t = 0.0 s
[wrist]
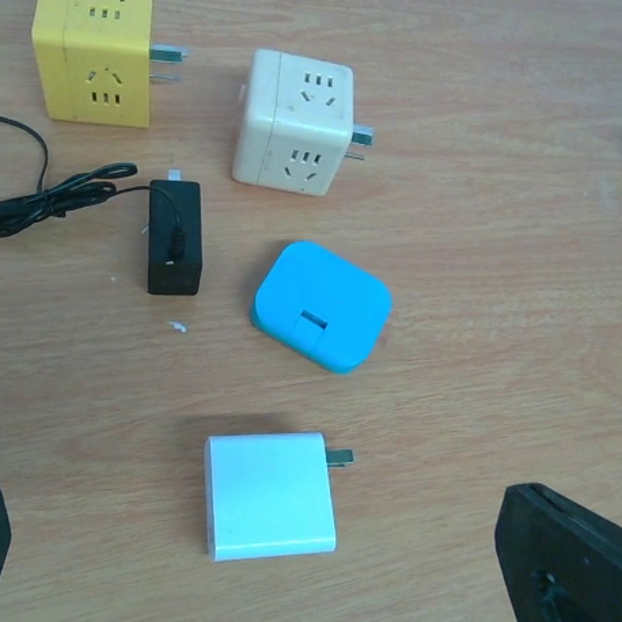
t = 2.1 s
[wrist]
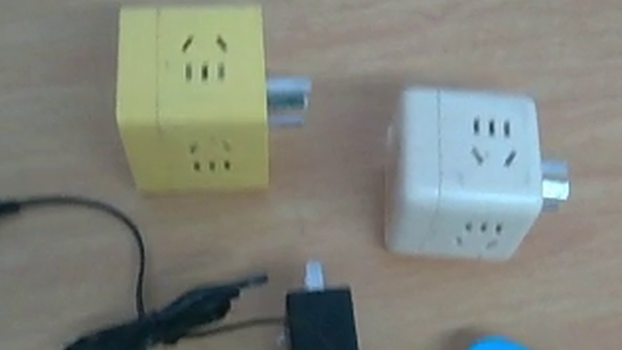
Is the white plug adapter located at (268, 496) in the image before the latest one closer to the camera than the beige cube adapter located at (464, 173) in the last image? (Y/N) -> Y
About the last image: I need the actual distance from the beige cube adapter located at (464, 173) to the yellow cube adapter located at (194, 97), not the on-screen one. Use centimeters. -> 11.0 cm
